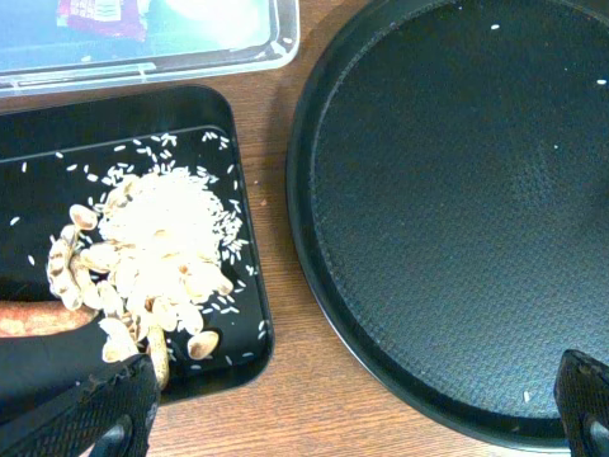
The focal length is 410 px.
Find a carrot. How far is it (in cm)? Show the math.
Position in the image: (5, 315)
Opposite edges: (24, 302), (24, 337)
Apparent size = 337 - 302 = 35 px
True size ≈ 2.0 cm
Distance from the camera = focal length × true size / apparent size = 410 × 2.0 / 35 = 23.4 cm
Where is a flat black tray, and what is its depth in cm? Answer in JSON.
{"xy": [29, 178], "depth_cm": 27.3}
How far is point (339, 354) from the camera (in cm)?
27.4
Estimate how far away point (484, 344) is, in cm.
28.1
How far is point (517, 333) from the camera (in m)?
0.28
